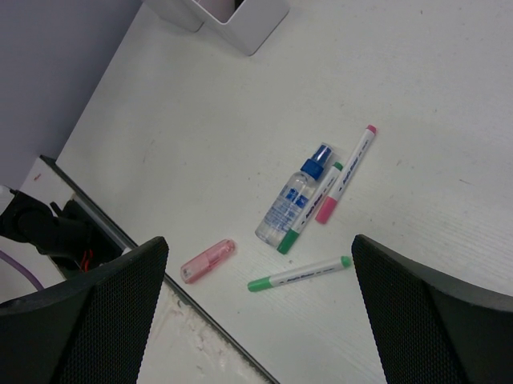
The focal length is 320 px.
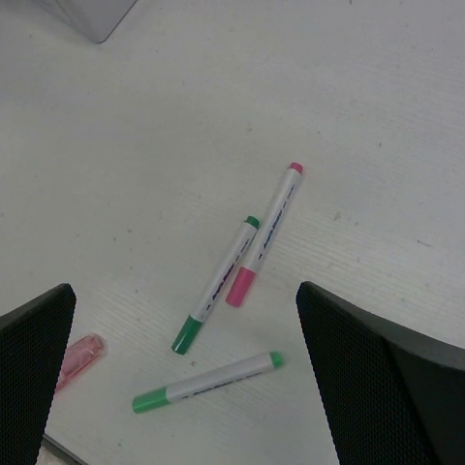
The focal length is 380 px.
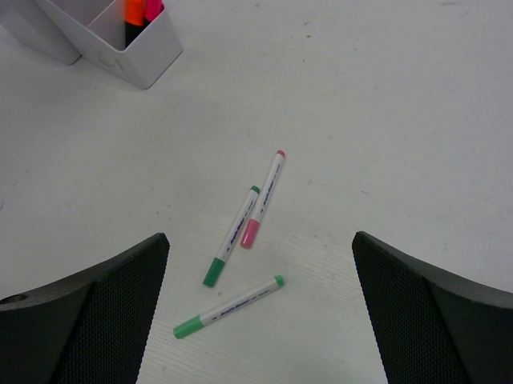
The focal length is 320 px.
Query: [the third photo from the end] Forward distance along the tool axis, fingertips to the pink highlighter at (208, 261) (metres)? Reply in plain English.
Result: Approximately 0.113 m.
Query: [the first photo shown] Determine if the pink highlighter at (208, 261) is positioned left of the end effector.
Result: Yes.
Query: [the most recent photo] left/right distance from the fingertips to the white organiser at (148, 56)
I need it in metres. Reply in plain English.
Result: I'd say 0.154 m left.
